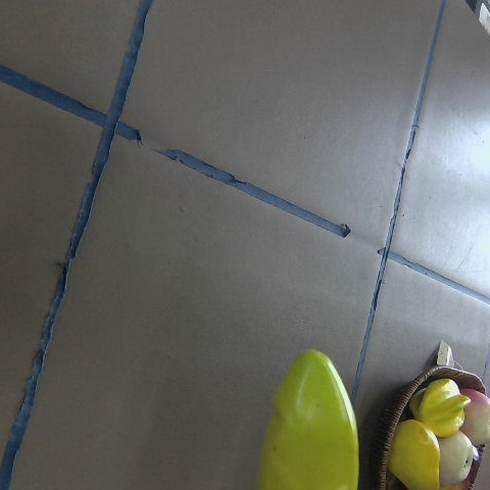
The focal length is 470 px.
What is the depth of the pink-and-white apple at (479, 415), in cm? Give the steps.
Real size ≈ 7.1 cm
Edge pixels: (479, 393), (479, 444)
Size in the image = 444 − 393 = 51 px
Distance = focal length × real size / size in the image = 470 × 7.1 / 51 = 65.4 cm
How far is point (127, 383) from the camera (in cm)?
38.0
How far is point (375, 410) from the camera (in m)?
0.625
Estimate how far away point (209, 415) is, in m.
0.440
